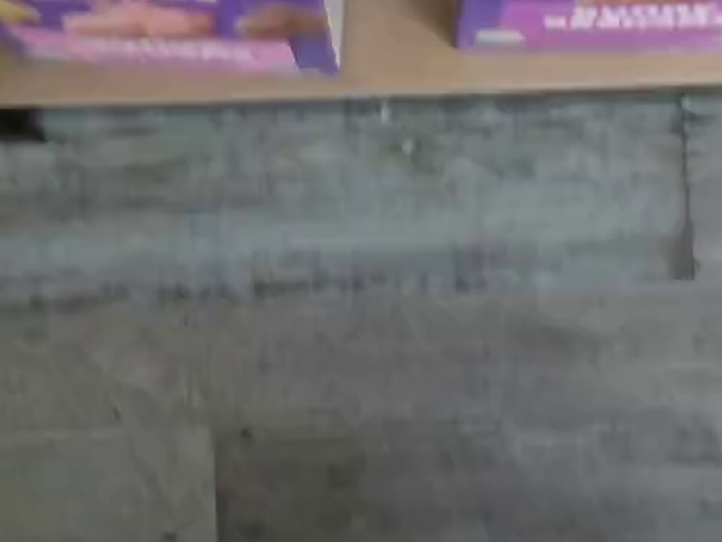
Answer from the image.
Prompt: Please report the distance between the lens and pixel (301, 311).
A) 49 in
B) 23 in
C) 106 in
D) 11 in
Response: B

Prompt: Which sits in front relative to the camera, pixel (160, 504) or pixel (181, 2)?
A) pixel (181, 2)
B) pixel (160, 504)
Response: A

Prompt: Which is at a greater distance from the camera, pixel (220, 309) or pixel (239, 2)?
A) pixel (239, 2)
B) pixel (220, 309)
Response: B

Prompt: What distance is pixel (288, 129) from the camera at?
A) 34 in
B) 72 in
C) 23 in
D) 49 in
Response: C

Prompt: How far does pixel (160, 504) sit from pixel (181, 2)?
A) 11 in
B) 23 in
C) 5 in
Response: A

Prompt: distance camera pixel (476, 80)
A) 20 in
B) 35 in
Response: A

